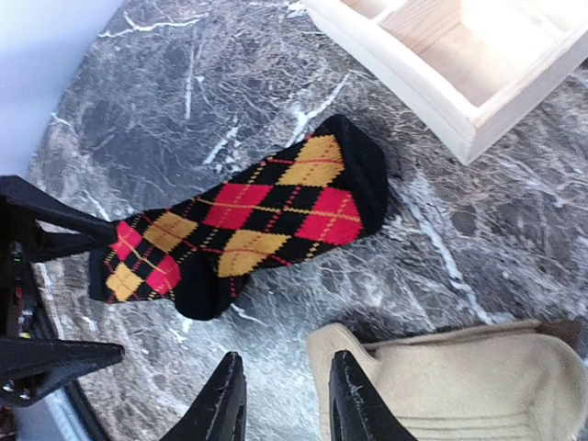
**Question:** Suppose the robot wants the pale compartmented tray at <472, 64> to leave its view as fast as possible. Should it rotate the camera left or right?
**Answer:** left

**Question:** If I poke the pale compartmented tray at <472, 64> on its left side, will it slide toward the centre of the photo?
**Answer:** no

